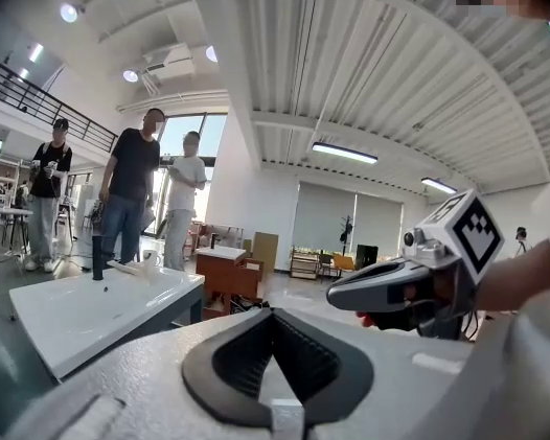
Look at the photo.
Operator: From the spot at <221, 159>, how far is the spot at <142, 139> in metres? Leave out the unit.
Robot: 3.06
Operator: how far away is the spot at <365, 204> from the camera in this shot
Use metres. Leave out the unit.
Robot: 4.27
Operator: Say the depth of the spot at <134, 193>. Use metres. Leave out the unit.
Robot: 1.17
Operator: Camera-to-spot at <225, 187> range in metres? Leave out the unit.
Robot: 4.05
